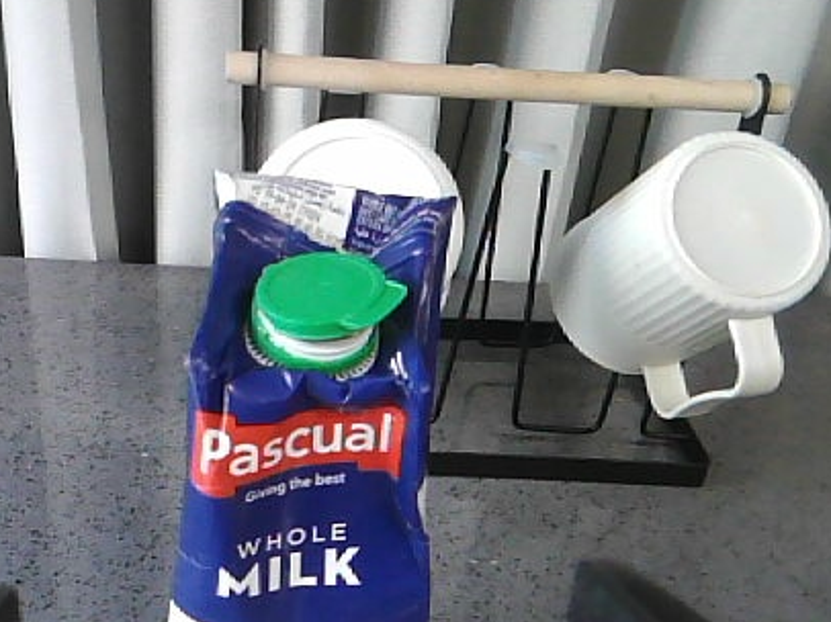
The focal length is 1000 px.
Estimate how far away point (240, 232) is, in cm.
24.3
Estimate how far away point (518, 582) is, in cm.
42.1
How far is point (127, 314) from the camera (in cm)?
57.6
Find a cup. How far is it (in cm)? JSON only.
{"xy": [717, 238], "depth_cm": 38.5}
